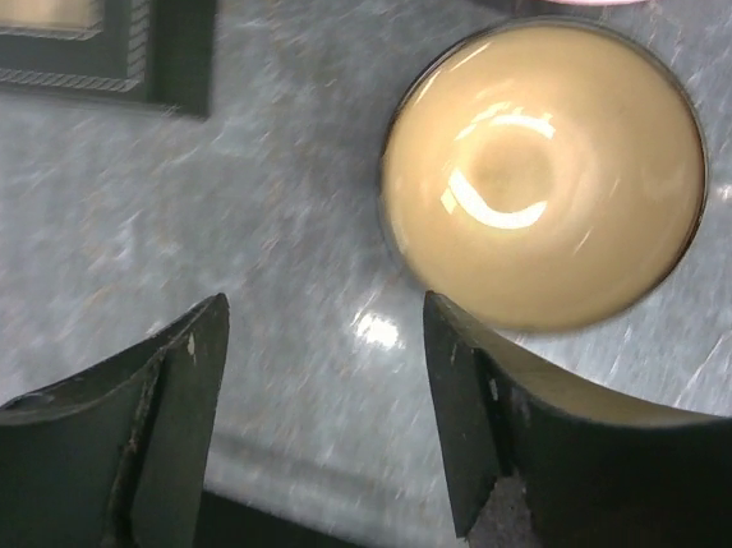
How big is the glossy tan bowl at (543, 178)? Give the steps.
Real size: about 12.6 cm
Edge pixels: (382, 175), (704, 175)
Apparent size = 704 - 382 = 322 px
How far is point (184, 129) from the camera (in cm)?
28.5
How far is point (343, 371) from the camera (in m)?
0.296
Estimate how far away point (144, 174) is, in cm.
29.3
